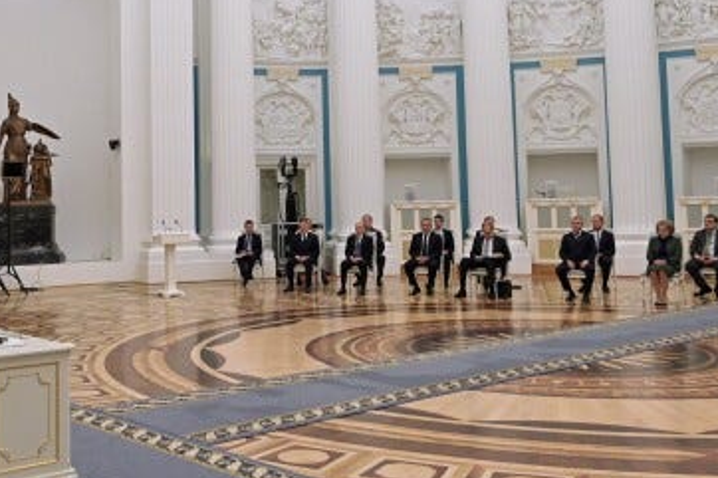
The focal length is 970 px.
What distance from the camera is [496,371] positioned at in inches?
295

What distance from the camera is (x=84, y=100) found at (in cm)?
1557

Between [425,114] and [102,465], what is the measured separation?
45.7 ft

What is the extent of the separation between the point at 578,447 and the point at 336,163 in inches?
479

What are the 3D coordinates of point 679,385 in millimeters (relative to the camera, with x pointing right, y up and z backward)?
(2101, -951, -7077)

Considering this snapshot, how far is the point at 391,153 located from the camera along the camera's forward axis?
17966 millimetres

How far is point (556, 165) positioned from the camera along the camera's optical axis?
18.1m

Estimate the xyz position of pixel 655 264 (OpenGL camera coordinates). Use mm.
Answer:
(3392, -253, -12112)

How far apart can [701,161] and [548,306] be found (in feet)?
22.2

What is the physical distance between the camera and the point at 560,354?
27.4 feet

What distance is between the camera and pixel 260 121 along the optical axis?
17.3 meters

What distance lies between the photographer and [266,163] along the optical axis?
17458mm

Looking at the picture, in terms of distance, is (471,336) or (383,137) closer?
(471,336)

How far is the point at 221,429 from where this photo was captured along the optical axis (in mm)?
5463

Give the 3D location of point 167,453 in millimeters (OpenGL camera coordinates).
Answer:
(-965, -1067, -4914)

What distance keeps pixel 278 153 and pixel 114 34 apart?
3833 millimetres

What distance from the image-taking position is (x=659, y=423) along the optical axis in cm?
597

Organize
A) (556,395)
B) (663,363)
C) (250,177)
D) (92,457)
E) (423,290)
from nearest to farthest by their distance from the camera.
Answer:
(92,457) < (556,395) < (663,363) < (423,290) < (250,177)

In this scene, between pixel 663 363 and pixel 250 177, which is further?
pixel 250 177

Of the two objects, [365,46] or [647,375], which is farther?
[365,46]

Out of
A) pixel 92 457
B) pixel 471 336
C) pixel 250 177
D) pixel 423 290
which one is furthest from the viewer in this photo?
pixel 250 177

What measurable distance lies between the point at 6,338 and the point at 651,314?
8.05 meters

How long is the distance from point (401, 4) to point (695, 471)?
45.8ft
